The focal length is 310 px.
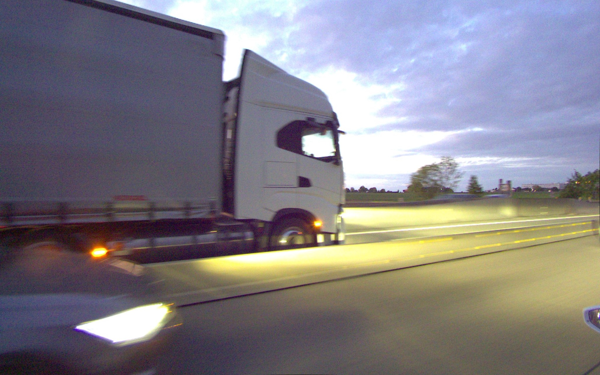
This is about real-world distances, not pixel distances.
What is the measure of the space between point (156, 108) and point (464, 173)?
56.2 metres

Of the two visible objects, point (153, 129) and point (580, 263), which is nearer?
point (153, 129)

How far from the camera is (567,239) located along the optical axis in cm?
1005

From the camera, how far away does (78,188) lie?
419 centimetres

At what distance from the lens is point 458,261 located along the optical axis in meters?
6.62

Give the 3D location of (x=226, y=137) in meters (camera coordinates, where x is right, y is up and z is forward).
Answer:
(-1.29, 0.86, 5.27)

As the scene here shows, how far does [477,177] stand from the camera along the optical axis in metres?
57.3

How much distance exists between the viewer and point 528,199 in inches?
758

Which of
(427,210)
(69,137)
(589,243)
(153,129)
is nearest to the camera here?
(69,137)

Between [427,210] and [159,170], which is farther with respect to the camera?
[427,210]

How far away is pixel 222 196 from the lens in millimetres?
5245

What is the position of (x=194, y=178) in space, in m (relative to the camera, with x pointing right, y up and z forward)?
(-1.75, 0.18, 4.99)

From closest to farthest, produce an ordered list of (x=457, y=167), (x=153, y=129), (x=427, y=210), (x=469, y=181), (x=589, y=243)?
(x=153, y=129) < (x=589, y=243) < (x=427, y=210) < (x=457, y=167) < (x=469, y=181)

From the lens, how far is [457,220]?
1499 centimetres

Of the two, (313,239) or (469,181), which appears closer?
(313,239)

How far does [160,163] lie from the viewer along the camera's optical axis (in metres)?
4.72

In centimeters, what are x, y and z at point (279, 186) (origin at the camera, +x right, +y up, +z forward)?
(-43, 6, 570)

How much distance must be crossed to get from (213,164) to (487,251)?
6714mm

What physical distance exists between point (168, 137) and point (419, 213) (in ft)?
38.6

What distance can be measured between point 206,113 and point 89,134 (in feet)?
5.45

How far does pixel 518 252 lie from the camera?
767 cm

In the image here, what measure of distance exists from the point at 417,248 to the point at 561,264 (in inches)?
126

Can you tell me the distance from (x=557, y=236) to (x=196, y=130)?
1112cm
